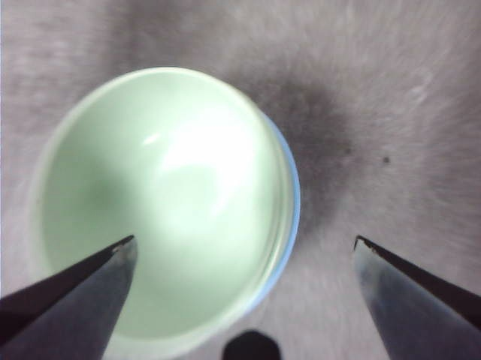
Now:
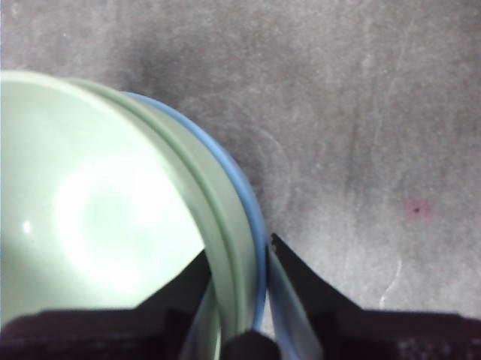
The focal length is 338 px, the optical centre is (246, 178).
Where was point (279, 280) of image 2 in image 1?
on the gripper
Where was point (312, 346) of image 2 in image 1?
on the gripper
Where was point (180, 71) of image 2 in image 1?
out of view
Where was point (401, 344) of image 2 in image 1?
on the gripper
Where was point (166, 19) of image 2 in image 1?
out of view
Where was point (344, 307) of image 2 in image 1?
on the gripper
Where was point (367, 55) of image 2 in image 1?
out of view
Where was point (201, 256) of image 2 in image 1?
on the gripper
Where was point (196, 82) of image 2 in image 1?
out of view
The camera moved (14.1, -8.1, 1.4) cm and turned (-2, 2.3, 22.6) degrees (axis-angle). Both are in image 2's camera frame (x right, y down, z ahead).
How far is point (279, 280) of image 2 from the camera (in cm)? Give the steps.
Same point in image 1: it moves with the camera, so can't triangulate
Depth ≈ 9.8 cm
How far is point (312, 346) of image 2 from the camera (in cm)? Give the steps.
Same point in image 1: it moves with the camera, so can't triangulate
Depth ≈ 7.3 cm
